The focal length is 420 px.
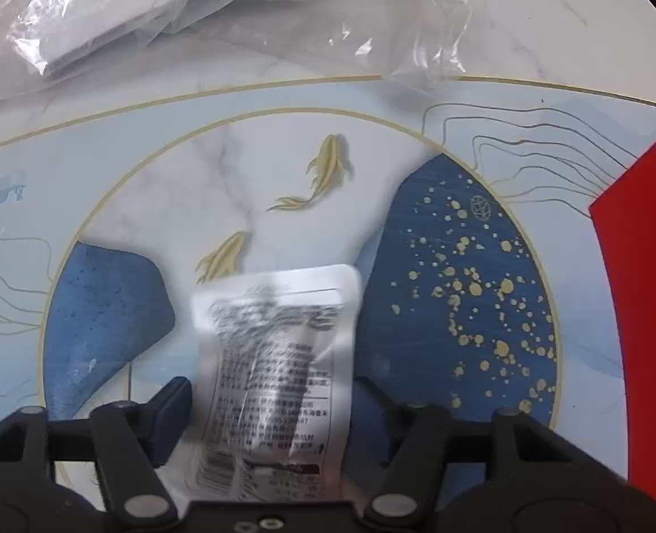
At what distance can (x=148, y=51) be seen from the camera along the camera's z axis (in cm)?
23.1

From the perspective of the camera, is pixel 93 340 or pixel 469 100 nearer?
pixel 93 340

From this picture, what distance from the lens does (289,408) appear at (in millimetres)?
143

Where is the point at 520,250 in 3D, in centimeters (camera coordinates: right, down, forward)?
(9.5, -0.9, 19.1)

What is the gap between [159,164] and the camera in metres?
0.202

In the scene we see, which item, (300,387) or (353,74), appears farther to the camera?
(353,74)

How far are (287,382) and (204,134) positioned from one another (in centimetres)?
13.7

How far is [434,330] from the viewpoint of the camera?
0.582 feet

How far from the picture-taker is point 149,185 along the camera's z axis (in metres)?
0.198

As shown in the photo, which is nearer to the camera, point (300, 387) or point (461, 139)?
point (300, 387)

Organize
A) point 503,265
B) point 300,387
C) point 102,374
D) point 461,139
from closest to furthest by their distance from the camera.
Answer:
1. point 300,387
2. point 102,374
3. point 503,265
4. point 461,139

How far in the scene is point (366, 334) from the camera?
6.91 inches

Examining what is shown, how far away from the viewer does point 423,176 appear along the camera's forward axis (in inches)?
7.95

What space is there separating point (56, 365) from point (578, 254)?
0.875 ft

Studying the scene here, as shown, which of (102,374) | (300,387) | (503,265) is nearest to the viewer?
(300,387)

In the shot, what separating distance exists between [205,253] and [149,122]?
91 millimetres

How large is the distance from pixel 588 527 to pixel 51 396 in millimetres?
209

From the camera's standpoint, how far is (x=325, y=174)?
0.659 ft

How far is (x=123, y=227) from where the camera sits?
0.190 m

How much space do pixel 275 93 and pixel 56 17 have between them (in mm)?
151

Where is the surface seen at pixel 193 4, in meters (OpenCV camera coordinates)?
(-0.068, -0.144, 0.189)

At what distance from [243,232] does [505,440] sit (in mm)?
146

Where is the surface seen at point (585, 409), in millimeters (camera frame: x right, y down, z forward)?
(126, 65, 166)
